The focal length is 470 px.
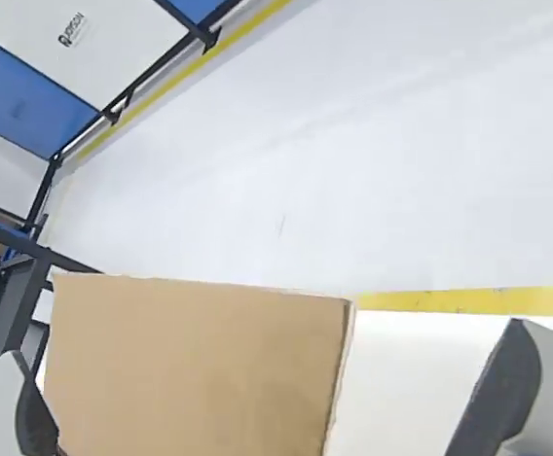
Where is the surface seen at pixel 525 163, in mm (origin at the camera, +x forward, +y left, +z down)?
(1015, -525, -130)

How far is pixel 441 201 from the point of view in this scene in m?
1.128

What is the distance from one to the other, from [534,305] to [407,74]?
0.855 metres

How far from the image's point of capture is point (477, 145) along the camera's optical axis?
3.732 ft

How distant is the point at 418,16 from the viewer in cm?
156.6

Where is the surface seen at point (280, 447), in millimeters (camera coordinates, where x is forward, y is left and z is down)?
(137, 0, 69)

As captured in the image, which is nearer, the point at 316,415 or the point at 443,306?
the point at 316,415

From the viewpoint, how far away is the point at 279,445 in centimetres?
13.7

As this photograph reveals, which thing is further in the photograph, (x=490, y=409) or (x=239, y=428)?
(x=239, y=428)

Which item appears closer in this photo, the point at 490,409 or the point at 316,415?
the point at 490,409

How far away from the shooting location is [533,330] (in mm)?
89

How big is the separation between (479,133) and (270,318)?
44.48 inches

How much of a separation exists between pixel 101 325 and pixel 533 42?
1.251m

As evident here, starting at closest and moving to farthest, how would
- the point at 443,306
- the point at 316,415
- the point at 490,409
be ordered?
the point at 490,409
the point at 316,415
the point at 443,306

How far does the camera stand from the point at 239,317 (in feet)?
0.551

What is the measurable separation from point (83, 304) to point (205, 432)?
16.6cm

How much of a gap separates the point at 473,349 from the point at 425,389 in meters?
0.041

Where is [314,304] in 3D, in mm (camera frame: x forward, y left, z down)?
(140, -11, 25)

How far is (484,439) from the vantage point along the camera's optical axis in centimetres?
8.0

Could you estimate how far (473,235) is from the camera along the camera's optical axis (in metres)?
1.021

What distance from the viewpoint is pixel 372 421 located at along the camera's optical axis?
1.009 feet

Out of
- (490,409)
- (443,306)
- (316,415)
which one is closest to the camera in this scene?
(490,409)

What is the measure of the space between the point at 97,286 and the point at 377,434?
20.7cm
